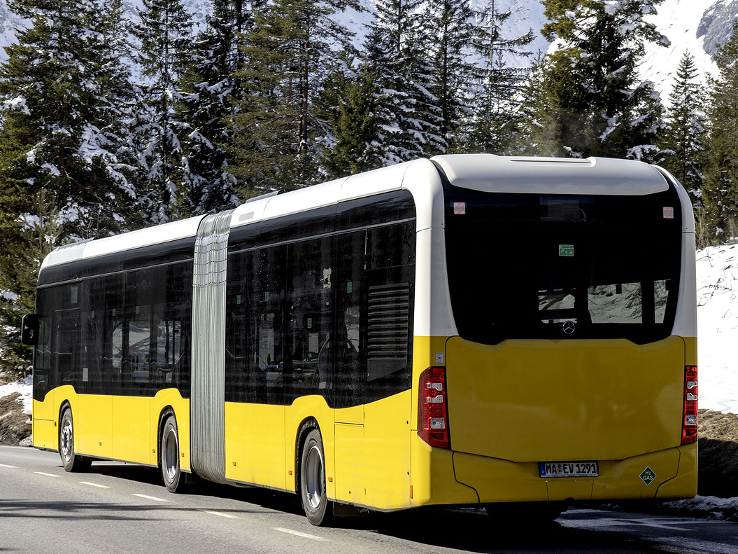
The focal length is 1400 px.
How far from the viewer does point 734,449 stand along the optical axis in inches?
668

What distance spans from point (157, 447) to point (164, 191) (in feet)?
168

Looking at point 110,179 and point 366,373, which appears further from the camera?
point 110,179

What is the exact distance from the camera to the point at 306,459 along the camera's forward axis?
13.7 m

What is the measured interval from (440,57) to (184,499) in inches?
2360

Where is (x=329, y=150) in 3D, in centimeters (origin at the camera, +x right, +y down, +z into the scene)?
(-160, -520, 5829)

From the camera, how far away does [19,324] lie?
50.3 m

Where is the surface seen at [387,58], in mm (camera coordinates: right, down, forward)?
(887, -10381, 67094)

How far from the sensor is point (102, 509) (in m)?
15.7

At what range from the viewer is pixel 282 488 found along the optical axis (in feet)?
46.9

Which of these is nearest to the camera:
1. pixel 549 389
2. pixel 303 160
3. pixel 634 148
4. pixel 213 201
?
pixel 549 389

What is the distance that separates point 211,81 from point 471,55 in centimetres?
1620

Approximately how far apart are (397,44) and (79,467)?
4974 cm

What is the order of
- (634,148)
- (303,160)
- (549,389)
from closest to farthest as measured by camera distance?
(549,389) → (634,148) → (303,160)

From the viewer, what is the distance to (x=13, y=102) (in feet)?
205

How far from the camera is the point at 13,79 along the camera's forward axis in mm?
63824

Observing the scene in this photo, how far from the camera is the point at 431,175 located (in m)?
11.6

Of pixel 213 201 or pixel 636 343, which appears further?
pixel 213 201

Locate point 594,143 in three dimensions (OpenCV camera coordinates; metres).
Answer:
(7.85, -4.66, 48.56)

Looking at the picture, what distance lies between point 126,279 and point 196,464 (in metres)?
3.70

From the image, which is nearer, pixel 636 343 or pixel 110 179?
pixel 636 343

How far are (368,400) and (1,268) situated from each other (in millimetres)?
48920

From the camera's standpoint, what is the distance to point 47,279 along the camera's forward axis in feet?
78.5
